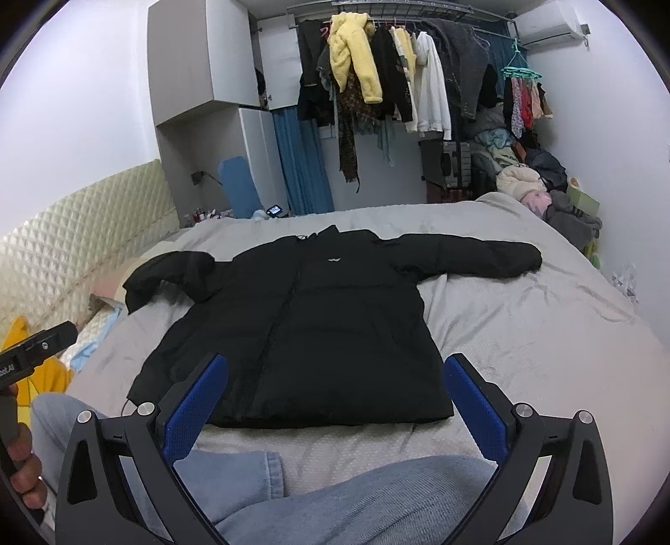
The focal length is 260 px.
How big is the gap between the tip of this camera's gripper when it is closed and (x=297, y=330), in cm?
32.9

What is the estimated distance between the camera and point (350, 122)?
4.913 ft

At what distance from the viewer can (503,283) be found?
553 mm

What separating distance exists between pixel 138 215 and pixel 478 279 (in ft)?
5.003

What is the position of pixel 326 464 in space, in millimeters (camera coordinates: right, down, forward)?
(-9, 248, 283)

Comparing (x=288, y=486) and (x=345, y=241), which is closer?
(x=288, y=486)

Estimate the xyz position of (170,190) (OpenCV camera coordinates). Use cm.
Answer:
(-102.2, -56.5, 131.5)

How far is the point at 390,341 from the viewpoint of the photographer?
41.1 centimetres

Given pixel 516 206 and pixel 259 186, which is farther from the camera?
pixel 259 186

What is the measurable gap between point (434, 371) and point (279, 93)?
250.4cm

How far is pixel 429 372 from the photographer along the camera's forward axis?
33.0 centimetres

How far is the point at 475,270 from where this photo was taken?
579 mm

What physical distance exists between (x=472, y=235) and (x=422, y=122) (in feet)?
3.694

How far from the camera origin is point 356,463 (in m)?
0.276

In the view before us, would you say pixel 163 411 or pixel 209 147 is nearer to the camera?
pixel 163 411

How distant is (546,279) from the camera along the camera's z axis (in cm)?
52.7

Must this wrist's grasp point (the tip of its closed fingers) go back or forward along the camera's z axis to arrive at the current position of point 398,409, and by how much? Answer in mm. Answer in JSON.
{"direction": "forward", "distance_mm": 167}

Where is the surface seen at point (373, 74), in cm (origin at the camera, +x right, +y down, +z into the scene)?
(22.7, -116.2, 109.9)

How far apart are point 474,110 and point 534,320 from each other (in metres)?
1.544

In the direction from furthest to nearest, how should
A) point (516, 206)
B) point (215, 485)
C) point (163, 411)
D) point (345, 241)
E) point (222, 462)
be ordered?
point (516, 206)
point (345, 241)
point (222, 462)
point (215, 485)
point (163, 411)

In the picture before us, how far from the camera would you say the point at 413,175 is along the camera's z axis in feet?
7.980

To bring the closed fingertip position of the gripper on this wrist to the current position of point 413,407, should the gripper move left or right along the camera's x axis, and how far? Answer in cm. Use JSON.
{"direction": "right", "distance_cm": 10.4}

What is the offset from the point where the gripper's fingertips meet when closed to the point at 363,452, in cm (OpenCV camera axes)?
(3.9, 19.4, 16.0)

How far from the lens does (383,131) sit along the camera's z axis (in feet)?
5.731

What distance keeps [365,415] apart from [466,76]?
190.8 cm

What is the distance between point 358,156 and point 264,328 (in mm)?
2331

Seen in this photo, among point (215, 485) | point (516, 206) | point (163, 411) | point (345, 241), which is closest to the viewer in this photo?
point (163, 411)
